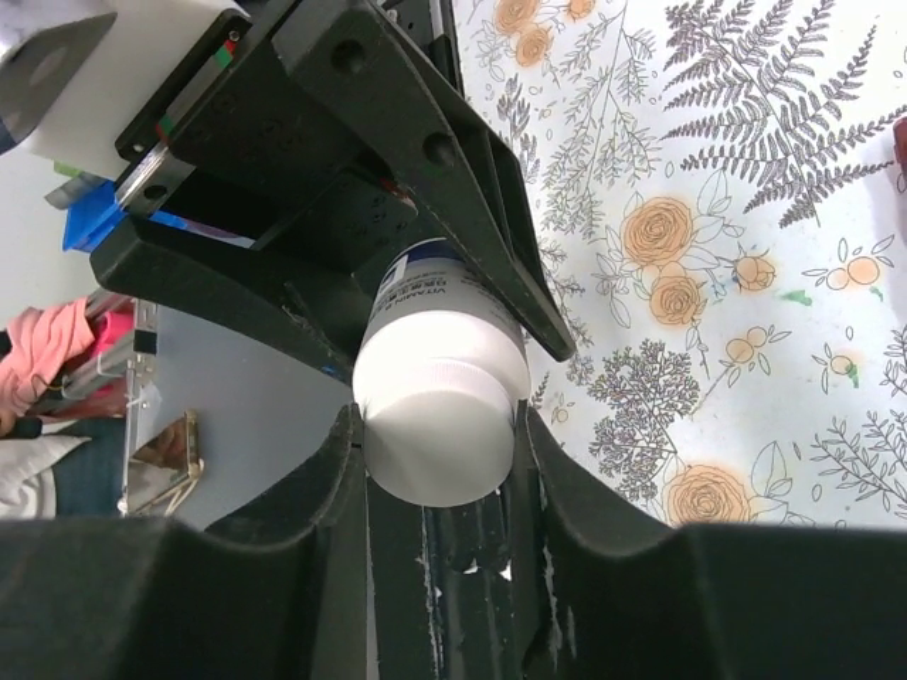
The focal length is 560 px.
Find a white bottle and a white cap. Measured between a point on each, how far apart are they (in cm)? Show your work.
White bottle: at (442, 371), depth ≈ 13.3 cm
White cap: at (440, 425), depth ≈ 13.3 cm
Gap across the image ≈ 1.3 cm
Depth gap = 13.3 - 13.3 = 0.0 cm
Distance = √(gap across the image² + depth gap²) = √(1.3² + 0.0²) = 1.3 cm
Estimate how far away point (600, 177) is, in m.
0.335
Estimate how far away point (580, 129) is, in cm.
34.9
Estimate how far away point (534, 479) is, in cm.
9.5
